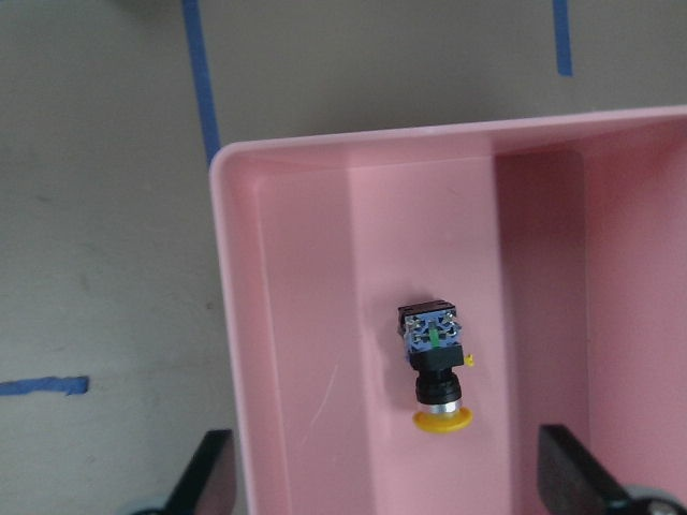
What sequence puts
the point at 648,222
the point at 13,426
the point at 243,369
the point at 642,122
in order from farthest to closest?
the point at 13,426, the point at 648,222, the point at 642,122, the point at 243,369

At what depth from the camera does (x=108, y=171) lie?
0.313 m

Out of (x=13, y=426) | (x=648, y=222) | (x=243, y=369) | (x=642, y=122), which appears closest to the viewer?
(x=243, y=369)

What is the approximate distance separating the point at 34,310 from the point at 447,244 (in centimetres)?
27.0

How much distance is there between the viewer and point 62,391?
32.4cm

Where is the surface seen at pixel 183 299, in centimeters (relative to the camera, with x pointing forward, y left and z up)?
(32.4, 10.5, -2.6)

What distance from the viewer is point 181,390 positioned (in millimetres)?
329

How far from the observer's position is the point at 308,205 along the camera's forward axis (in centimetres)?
32.2

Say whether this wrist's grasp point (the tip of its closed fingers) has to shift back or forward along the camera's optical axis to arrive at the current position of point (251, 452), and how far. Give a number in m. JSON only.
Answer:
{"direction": "forward", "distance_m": 0.086}

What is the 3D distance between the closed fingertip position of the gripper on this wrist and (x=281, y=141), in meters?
0.133

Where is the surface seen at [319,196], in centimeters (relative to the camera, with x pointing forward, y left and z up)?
(32.2, 1.7, 4.0)

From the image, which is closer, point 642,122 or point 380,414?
point 642,122

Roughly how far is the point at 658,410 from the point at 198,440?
0.953 feet

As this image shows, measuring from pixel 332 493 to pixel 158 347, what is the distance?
15.3cm

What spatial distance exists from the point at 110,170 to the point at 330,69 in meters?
0.152

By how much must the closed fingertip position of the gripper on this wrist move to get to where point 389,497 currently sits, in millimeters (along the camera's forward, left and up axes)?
(185, -18, -107)

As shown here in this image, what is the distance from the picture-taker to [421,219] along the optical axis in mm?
329

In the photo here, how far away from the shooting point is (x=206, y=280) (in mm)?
324

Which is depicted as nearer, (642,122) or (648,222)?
(642,122)

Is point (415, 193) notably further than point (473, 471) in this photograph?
No

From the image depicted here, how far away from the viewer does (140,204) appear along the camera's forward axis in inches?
12.44

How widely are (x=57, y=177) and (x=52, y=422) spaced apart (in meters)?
0.159

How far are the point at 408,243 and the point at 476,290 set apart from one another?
57 mm

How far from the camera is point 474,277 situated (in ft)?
1.103

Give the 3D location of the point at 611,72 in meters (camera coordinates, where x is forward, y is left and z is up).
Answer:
(0.331, -0.178, 0.125)

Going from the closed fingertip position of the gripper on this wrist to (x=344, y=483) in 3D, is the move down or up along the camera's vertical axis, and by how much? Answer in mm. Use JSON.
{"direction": "down", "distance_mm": 96}

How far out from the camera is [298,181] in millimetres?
320
